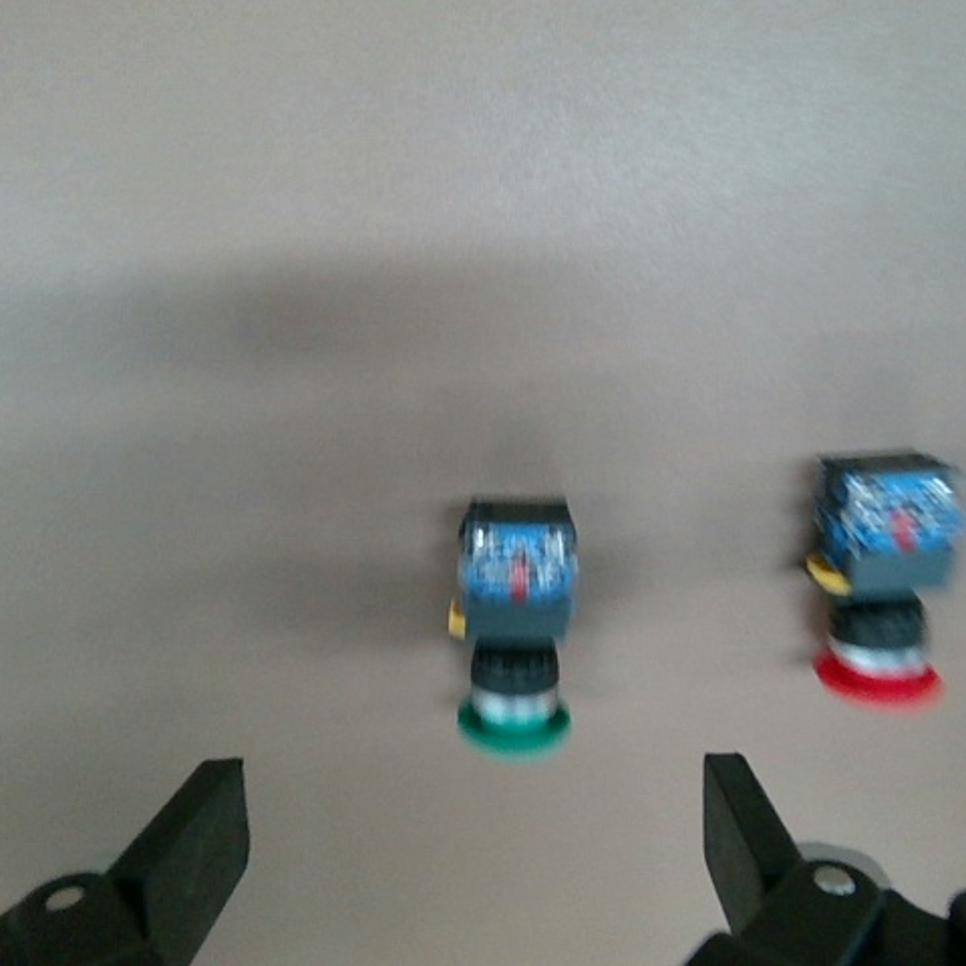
Q: Do the fingers need to come up or go down in the wrist cam's view to aim at the red-capped button seen at x=882, y=584? Use a full sentence.
A: Going by the hand-eye camera, the hand must shift toward the red-capped button seen at x=882, y=584 up.
Q: Lining up with the green-capped button seen at x=518, y=630 — what's the left/right and up/down move for the gripper? Use a full sentence.
A: The lateral and vertical move bringing the gripper in line with the green-capped button seen at x=518, y=630 is 0.9 cm to the right and 0.6 cm up.
Q: how much do we shift the wrist sideways to center the fingers on the red-capped button seen at x=882, y=584
Use a full sentence.
A: In the left-right direction, the red-capped button seen at x=882, y=584 is displaced from the claw by 12.0 cm to the right.
Q: How far away from the viewer does the red-capped button seen at x=882, y=584 sit? Use a full sentence.
A: In camera coordinates, the red-capped button seen at x=882, y=584 has a depth of 23.5 cm.
Q: How far ahead of your fingertips is the green-capped button seen at x=518, y=630, counting only the way the gripper faces? Use a full sentence.
A: Counting only the direction the gripper points, the green-capped button seen at x=518, y=630 is ahead of the jaw tips by 7.9 cm.
